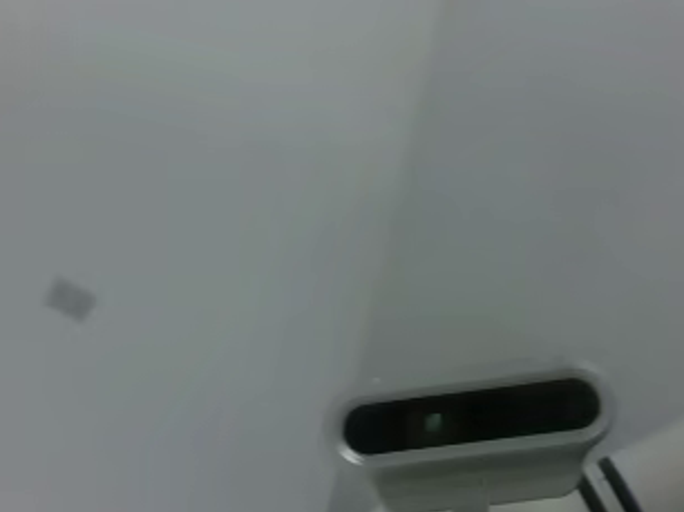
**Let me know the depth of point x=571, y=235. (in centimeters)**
90.8 centimeters.

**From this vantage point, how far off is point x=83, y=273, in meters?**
0.846 meters.

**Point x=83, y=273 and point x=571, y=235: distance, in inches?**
12.5 inches.

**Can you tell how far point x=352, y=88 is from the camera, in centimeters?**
87.4 centimeters.

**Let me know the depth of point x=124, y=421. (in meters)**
0.850 meters.

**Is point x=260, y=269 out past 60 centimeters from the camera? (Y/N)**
Y.

